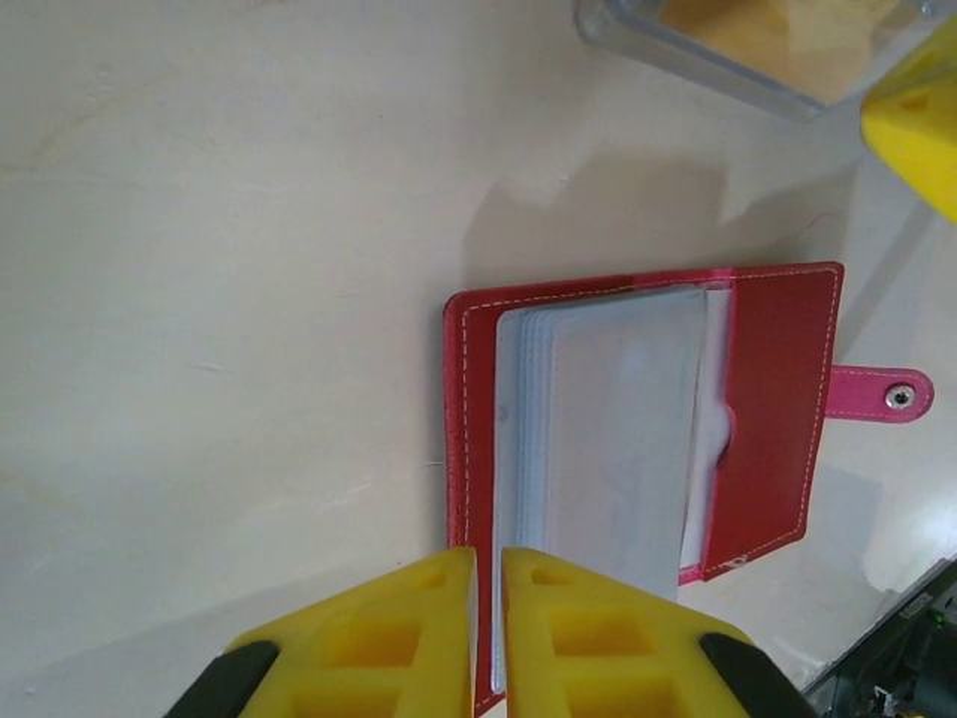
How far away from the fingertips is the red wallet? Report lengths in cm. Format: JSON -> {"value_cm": 14.4}
